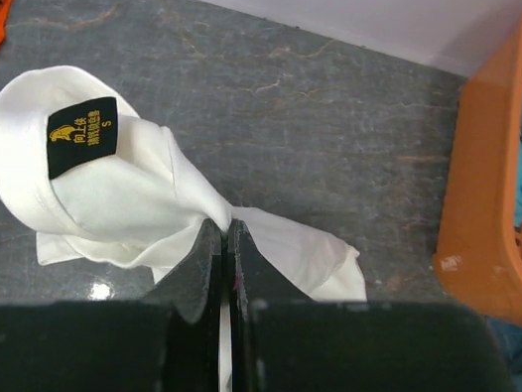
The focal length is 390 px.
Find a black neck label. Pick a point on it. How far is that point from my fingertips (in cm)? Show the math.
Where the fingertips would meet: pixel (226, 226), depth ≈ 14.9 cm
Black neck label: pixel (81, 132), depth ≈ 15.1 cm
Ahead = object depth - fingertip depth = 15.1 - 14.9 = 0.2 cm
Right of the fingertips ≈ -5.6 cm
Down from the fingertips ≈ -3.6 cm
Total distance = sqrt(ahead^2 + right^2 + down^2) = sqrt(0.2^2 + (-5.6)^2 + (-3.6)^2) = 6.7 cm
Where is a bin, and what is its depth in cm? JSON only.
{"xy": [492, 265], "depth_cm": 35.7}
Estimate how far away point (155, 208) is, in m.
0.150
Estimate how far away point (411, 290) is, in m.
0.478
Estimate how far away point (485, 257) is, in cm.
36.7
